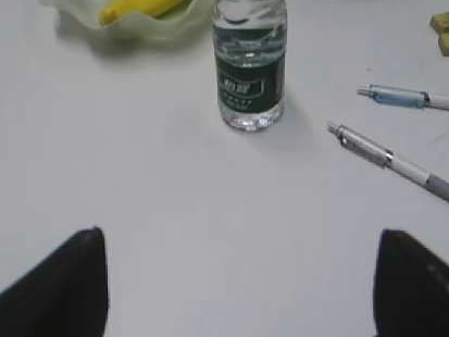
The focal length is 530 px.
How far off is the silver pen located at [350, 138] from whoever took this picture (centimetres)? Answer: approx. 44.4 cm
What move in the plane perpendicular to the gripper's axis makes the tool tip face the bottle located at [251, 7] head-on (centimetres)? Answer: right by 1.4 cm, up by 1.5 cm
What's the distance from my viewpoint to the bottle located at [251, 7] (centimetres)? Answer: approx. 37.3 cm
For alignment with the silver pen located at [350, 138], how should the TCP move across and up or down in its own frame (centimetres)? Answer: right by 9.9 cm, down by 9.8 cm
